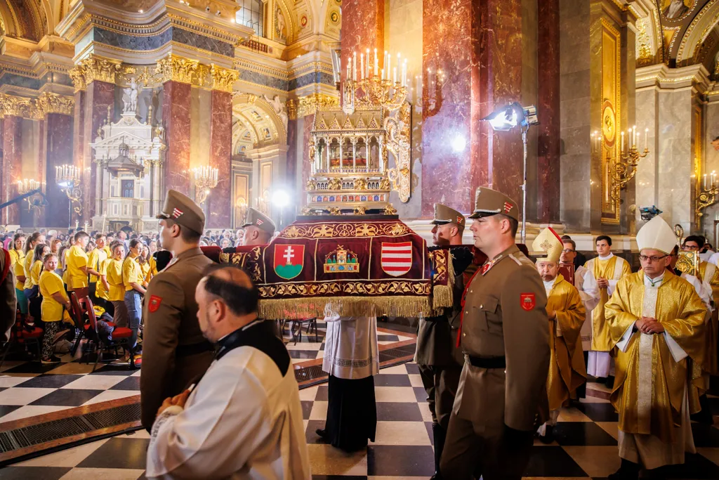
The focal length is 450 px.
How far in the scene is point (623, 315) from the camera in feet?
11.8

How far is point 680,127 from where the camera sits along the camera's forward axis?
1567cm

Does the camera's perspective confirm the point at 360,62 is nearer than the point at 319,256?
No

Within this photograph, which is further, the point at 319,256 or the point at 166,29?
the point at 166,29

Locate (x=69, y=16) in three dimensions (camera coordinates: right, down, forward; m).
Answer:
(-11.03, -8.48, 17.20)

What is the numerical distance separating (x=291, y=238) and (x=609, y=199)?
30.1 ft

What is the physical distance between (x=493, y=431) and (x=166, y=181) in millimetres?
16351

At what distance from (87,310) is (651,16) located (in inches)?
648

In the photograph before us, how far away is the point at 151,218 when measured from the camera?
16.9 meters

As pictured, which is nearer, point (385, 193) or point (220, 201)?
point (385, 193)

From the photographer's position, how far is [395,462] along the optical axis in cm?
369

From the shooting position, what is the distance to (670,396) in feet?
11.1

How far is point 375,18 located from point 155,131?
11.3m

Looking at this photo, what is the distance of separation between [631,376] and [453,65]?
5.82 meters

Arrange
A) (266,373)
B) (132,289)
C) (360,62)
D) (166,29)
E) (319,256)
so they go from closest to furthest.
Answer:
(266,373) → (319,256) → (132,289) → (360,62) → (166,29)

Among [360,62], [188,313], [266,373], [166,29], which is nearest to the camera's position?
[266,373]

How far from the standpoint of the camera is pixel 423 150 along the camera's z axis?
799 centimetres

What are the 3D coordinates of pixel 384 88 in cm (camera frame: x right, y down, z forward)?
(42, -257, 766)

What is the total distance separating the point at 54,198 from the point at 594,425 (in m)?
24.4

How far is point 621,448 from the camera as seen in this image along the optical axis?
3459 mm

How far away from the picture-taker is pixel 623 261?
6453 mm

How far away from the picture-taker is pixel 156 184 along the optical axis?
1667cm

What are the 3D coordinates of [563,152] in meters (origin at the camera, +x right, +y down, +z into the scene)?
(4.22, -1.80, 9.36)
